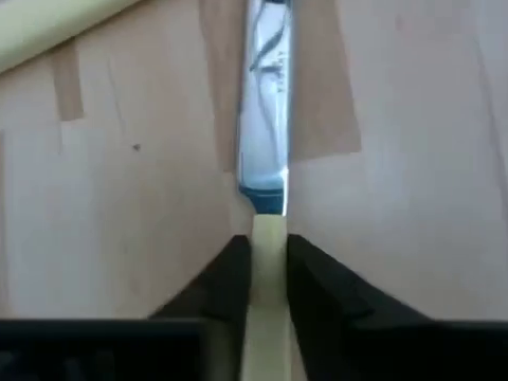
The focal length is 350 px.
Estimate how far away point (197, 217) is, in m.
0.084
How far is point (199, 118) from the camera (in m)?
0.084
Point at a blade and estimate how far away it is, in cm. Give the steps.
Pixel: (266, 104)
Edges: (242, 105), (290, 107)
Size in the image = sqrt((290 - 242)**2 + (107 - 105)**2) = 48 px
Physical size ~ 1.2 cm
Depth = focal length * physical size / size in the image = 350 * 1.2 / 48 = 8.8 cm
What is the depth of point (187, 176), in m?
0.084
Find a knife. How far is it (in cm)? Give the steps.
Pixel: (268, 64)
Edges: (239, 190), (287, 190)
Size in the image = 287 - 239 = 48 px
Physical size ~ 1.2 cm
Depth = focal length * physical size / size in the image = 350 * 1.2 / 48 = 8.8 cm
